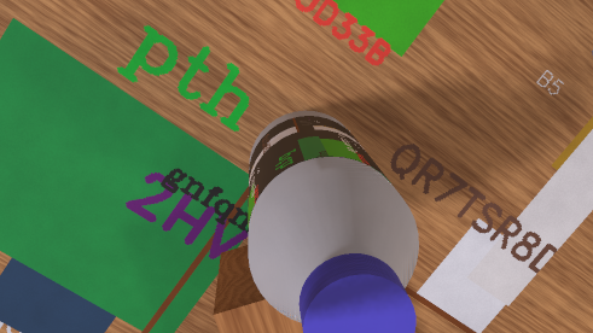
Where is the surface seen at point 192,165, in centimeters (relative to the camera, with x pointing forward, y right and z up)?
(29.6, -5.4, 0.0)

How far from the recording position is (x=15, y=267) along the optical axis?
0.995 ft

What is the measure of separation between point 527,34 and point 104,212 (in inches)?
9.35

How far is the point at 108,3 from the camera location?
27.1 cm

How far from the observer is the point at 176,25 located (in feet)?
0.907

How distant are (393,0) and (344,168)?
0.128m

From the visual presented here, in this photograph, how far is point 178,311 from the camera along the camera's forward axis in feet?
1.042

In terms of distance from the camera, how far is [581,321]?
1.114 ft

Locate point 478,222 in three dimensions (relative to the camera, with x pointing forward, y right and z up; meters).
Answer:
(0.317, 0.101, -0.031)

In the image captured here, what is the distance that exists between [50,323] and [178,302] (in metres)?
0.071

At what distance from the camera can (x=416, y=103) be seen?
0.296 m

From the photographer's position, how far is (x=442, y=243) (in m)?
0.319

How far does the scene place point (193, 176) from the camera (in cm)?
29.7

